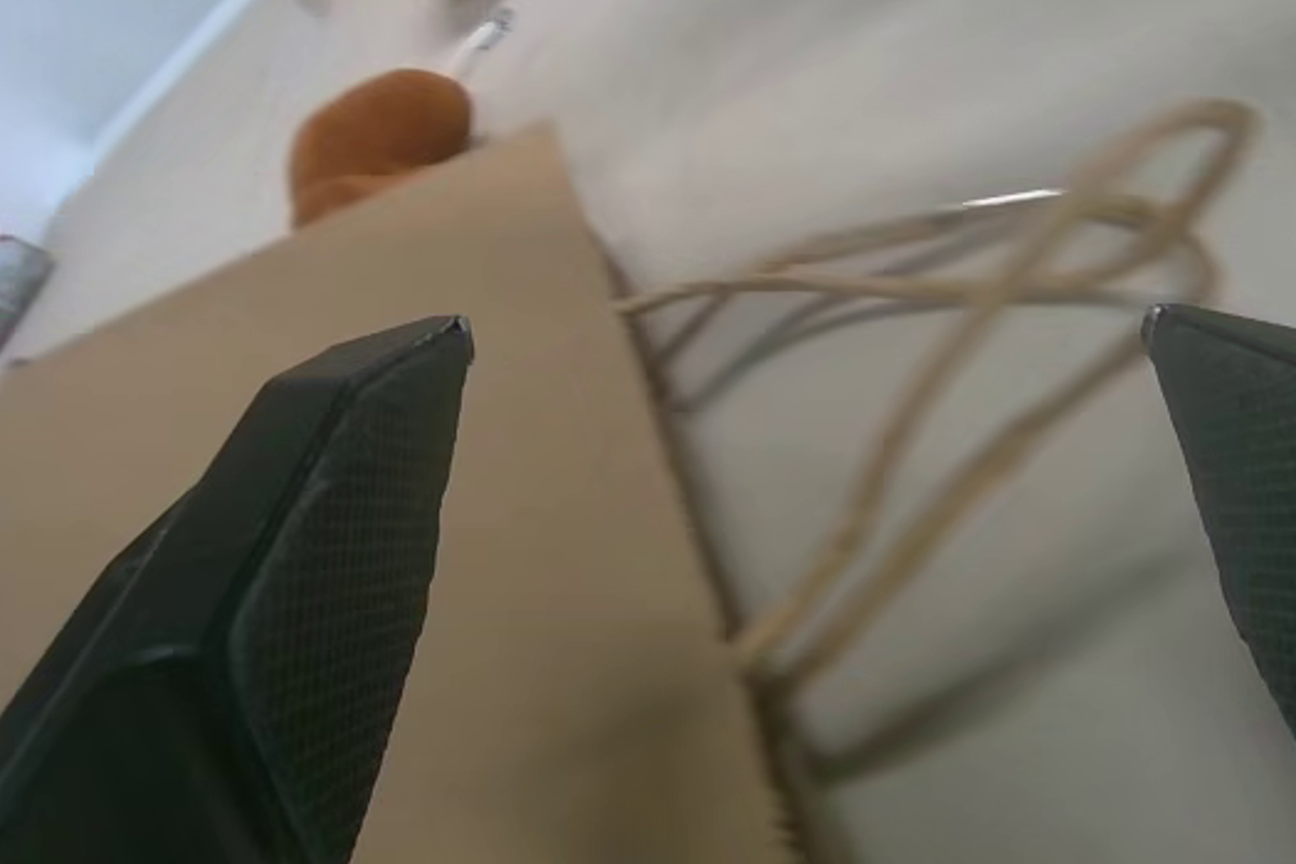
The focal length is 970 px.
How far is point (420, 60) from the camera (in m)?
0.40
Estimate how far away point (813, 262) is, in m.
0.19
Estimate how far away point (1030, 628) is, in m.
0.13
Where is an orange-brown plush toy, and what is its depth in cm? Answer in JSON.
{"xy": [406, 119], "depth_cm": 29.6}
